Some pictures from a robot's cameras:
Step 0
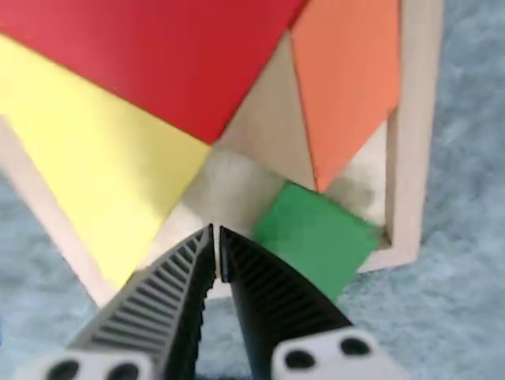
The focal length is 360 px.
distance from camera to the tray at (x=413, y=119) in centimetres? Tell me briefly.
8.8 cm.

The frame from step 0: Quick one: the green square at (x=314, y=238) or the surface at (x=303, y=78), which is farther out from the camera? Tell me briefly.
The green square at (x=314, y=238) sits farther back.

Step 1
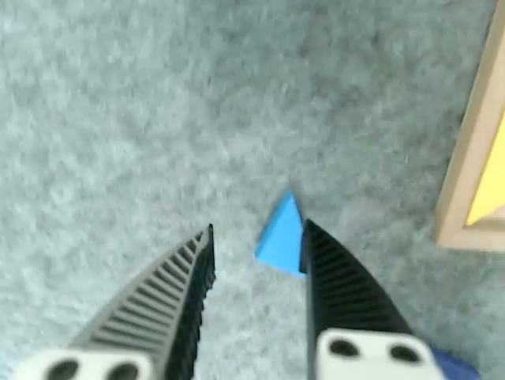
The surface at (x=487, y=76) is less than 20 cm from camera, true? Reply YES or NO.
YES

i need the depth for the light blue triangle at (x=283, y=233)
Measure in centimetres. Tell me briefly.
Estimated at 16.0 cm.

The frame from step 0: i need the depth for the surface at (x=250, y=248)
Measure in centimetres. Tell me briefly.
It's 10.6 cm away.

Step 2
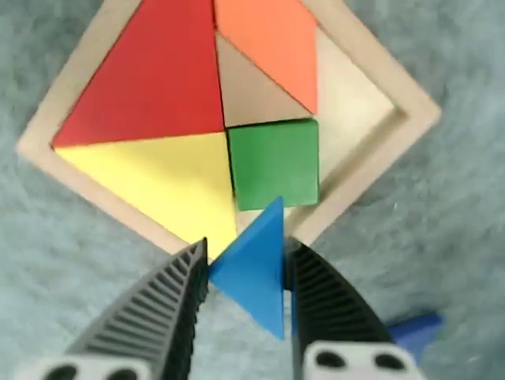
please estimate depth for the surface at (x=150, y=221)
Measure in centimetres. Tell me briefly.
14.6 cm from the camera.

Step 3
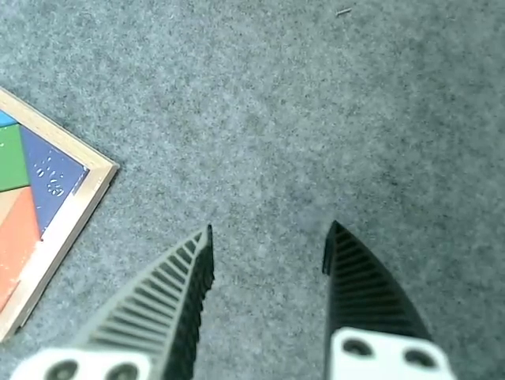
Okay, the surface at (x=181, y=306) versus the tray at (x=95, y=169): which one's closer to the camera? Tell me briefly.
The surface at (x=181, y=306) is closer to the camera.

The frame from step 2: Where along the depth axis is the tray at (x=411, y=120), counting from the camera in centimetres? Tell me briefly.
Depth: 13.5 cm.

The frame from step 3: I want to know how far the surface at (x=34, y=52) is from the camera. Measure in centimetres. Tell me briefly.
Looks like 19.8 cm.

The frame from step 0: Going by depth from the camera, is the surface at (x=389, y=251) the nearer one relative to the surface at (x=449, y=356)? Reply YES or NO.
YES

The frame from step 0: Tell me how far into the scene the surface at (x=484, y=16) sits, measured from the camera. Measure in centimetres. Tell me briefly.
Roughly 7.1 cm from the viewpoint.

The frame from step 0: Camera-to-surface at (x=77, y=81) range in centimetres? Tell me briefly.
Close to 8.1 cm.

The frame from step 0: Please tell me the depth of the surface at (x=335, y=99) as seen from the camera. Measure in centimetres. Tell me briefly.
About 8.5 cm from the camera.

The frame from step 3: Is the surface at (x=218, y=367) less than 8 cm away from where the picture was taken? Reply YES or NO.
NO

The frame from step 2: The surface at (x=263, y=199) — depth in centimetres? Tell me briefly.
It's 14.1 cm away.

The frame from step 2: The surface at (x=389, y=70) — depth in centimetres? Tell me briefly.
It's 12.5 cm away.

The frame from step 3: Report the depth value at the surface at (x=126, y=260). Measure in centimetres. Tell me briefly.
Its depth is about 19.4 cm.

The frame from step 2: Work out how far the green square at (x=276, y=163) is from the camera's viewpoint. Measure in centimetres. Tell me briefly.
I'd estimate 13.5 cm.

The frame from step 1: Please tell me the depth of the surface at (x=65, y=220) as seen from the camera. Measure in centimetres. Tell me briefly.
It's about 16.1 cm away.

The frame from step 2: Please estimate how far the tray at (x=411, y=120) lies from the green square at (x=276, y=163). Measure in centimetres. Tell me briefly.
Around 5.2 cm.

